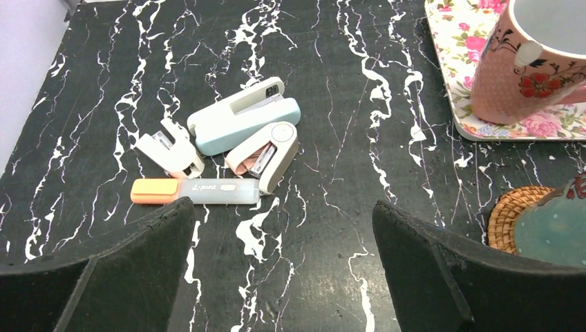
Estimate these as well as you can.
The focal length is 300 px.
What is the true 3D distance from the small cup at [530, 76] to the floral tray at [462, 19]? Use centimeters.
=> 18.6
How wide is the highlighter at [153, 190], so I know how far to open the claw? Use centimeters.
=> 2.2
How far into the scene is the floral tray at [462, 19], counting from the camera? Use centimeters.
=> 36.2
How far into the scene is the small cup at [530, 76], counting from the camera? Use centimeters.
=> 22.0
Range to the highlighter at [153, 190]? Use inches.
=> 10.4
